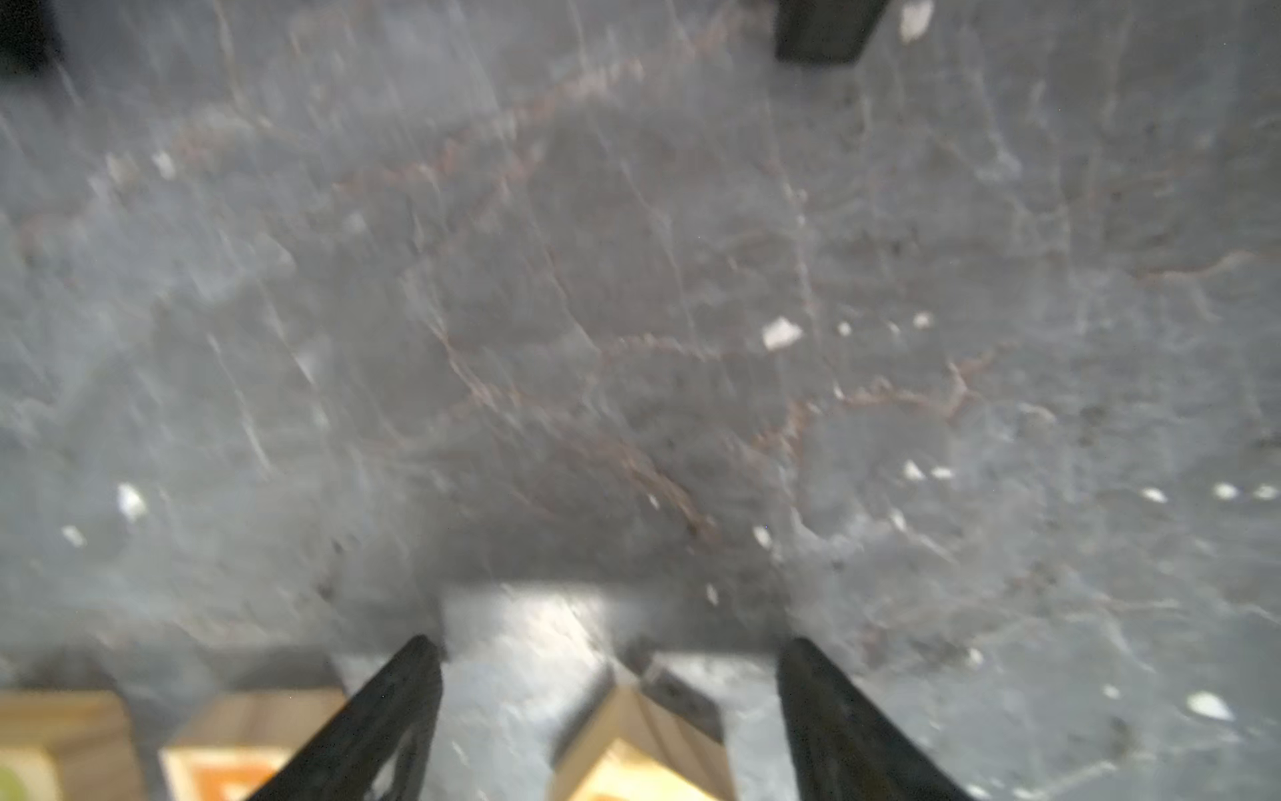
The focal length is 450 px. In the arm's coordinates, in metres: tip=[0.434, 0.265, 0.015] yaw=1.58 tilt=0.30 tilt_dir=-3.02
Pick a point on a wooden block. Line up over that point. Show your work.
Wooden block: pixel (638, 755)
Spot straight below the gripper: (620, 651)
Error right in the image ~ 0.004 m
Error up in the image ~ -0.011 m
Image right, in the arm's axes = (cos(yaw), sin(yaw)) = (cos(1.58), sin(1.58)) = (-0.009, 1.000)
Image up, in the arm's axes = (-sin(yaw), cos(yaw)) = (-1.000, -0.009)
Move = error right * image right + error up * image up = 0.004 * (-0.009, 1.000) + (-0.011) * (-1.000, -0.009) = (0.011, 0.004) m
Target = tip + move = (0.434, 0.265) + (0.011, 0.004) = (0.445, 0.269) m
Length of the move = sqrt(0.011**2 + 0.004**2) = 0.012 m
Already lined up (within 0.02 m)? 0.012 < 0.02, so yes
